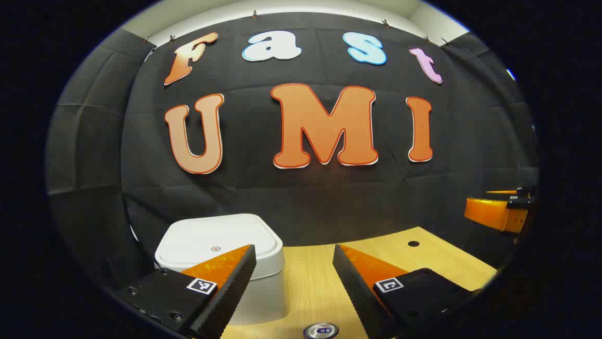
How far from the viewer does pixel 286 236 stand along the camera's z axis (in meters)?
0.630

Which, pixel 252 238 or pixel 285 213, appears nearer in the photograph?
pixel 252 238

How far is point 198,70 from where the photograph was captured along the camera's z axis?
48.2cm

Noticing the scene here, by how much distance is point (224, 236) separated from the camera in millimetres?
262

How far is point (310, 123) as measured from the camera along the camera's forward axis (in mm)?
527

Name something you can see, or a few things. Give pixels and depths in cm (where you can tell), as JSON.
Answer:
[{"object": "white desktop bin", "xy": [213, 233], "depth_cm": 26.8}, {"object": "wooden table", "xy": [312, 285], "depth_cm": 42.1}, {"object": "pop can", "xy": [320, 333]}]

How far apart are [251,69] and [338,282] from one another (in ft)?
2.981

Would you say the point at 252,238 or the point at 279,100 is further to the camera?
the point at 279,100

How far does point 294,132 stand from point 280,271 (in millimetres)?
447

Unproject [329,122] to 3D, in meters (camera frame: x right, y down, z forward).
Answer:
(0.097, -0.177, 0.530)

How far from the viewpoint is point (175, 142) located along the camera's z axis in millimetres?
524

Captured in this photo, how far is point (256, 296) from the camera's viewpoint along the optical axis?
7.90 inches

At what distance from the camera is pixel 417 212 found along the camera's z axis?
25.02 inches

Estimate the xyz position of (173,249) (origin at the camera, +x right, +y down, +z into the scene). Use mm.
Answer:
(-207, 150, 183)

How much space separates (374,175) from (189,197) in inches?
29.42

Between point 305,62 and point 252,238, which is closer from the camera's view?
point 252,238

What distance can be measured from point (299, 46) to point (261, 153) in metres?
0.514

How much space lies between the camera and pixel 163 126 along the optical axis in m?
0.504
